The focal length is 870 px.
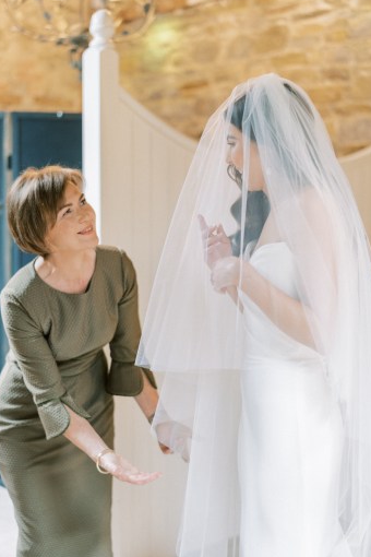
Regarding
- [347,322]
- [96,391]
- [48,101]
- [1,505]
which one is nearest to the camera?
[347,322]

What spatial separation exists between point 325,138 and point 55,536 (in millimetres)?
1319

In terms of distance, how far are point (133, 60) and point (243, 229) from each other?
4.40 metres

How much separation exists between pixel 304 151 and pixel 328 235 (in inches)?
8.5

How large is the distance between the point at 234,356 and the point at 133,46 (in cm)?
449

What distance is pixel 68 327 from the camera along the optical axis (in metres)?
2.37

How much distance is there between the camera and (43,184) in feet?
7.59

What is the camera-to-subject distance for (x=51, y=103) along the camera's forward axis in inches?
243

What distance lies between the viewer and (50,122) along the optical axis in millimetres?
4084

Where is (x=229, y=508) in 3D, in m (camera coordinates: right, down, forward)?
(0.11, 0.58, 2.20)

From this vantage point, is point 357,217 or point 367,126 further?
point 367,126

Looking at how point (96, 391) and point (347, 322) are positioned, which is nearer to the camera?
point (347, 322)

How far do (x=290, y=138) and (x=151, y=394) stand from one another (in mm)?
985

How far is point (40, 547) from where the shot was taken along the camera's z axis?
244 cm

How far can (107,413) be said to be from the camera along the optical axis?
2.61 meters

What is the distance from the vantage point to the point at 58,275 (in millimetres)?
2385

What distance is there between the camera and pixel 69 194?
7.71ft

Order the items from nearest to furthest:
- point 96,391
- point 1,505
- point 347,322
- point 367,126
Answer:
point 347,322 < point 96,391 < point 1,505 < point 367,126

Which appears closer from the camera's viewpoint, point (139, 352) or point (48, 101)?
point (139, 352)

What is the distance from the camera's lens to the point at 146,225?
3176mm

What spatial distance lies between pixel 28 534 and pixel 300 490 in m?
0.82

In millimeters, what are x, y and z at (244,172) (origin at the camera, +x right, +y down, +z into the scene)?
(141, -252, 2061)

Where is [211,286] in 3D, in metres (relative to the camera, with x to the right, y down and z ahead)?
(0.07, 0.02, 2.24)
